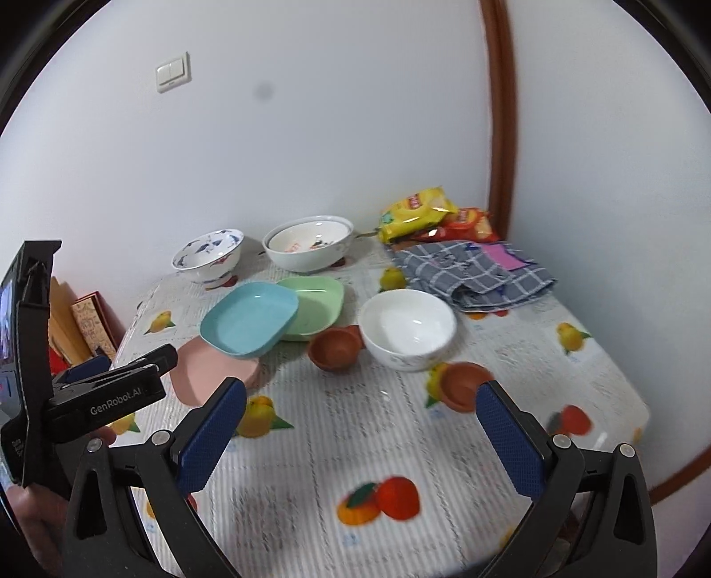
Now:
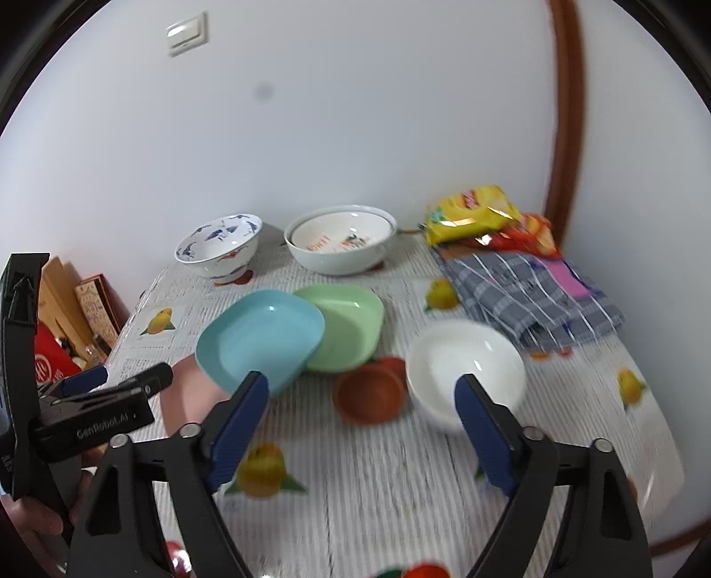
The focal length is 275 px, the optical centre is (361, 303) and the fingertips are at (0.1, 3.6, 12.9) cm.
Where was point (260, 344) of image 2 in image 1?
[250, 323]
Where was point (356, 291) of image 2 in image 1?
[323, 280]
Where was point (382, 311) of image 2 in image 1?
[343, 292]
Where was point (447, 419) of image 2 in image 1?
[397, 362]
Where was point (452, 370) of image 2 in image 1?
[399, 327]
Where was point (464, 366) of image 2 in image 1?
[407, 323]
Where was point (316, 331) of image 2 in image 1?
[292, 308]
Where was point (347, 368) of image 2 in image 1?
[317, 331]
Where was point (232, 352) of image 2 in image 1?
[228, 332]
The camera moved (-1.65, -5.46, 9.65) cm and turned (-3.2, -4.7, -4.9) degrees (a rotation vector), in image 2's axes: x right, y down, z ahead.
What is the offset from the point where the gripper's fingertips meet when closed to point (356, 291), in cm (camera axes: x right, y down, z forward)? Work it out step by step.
In image 1: (323, 280)
Lens distortion: small
Without the rotation = (323, 280) rotated by (3.2, 4.7, 4.9) degrees = (348, 262)
Disparity in y = 262 − 291 = -29 px
Pixels from centre = 262 − 303 = -41 px
Depth = (focal length × move down − pixels from centre × move ahead) ÷ disparity = (275 × (-5.46) − (-41) × 9.65) ÷ (-29) = (-1501.5 − (-395.65)) ÷ (-29) = -1105.85 ÷ (-29) = 38.1 cm
Right of the camera = (x − centre x) × depth ÷ focal length = (356 − 361) × 38.1 ÷ 275 = -0.7 cm
Down from the camera = (y − centre y) × depth ÷ focal length = (291 − 303) × 38.1 ÷ 275 = -1.7 cm
Offset = (right, down, depth) − fingertips = (-0.7, -1.7, 38.1) − (0.1, 3.6, 12.9) = (-0.8, -5.3, 25.2) cm
Between the fingers? no
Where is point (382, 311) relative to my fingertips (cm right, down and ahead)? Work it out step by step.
In image 1: (343, 292)
Lens distortion: small
Without the rotation = (343, 292) rotated by (3.2, 4.7, 4.9) degrees = (367, 276)
Disparity in y = 276 − 311 = -35 px
Pixels from centre = 276 − 303 = -27 px
Depth = (focal length × move down − pixels from centre × move ahead) ÷ disparity = (275 × (-5.46) − (-27) × 9.65) ÷ (-35) = (-1501.5 − (-260.55)) ÷ (-35) = -1240.95 ÷ (-35) = 35.5 cm
Right of the camera = (x − centre x) × depth ÷ focal length = (382 − 361) × 35.5 ÷ 275 = 2.7 cm
Down from the camera = (y − centre y) × depth ÷ focal length = (311 − 303) × 35.5 ÷ 275 = 1.0 cm
Offset = (right, down, depth) − fingertips = (2.7, 1.0, 35.5) − (0.1, 3.6, 12.9) = (2.6, -2.6, 22.6) cm
Between the fingers? no
